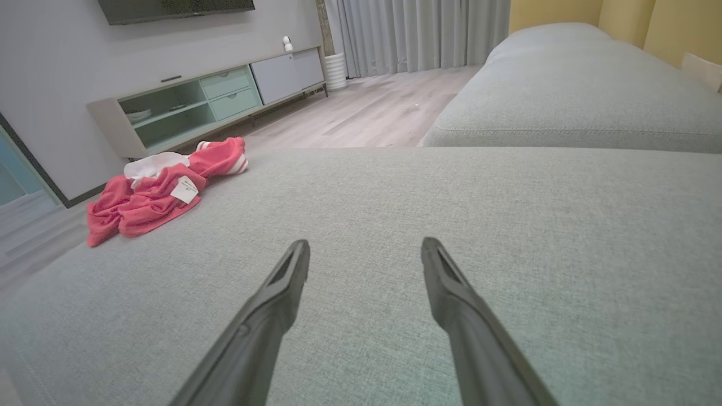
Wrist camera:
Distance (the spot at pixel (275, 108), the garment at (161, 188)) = 303.0 cm
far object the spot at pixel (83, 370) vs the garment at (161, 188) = the garment at (161, 188)
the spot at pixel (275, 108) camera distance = 304.9 cm
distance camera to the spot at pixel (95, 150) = 174.6 cm
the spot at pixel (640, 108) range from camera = 45.9 cm
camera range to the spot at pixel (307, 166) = 42.8 cm
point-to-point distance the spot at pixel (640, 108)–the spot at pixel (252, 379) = 68.9 cm
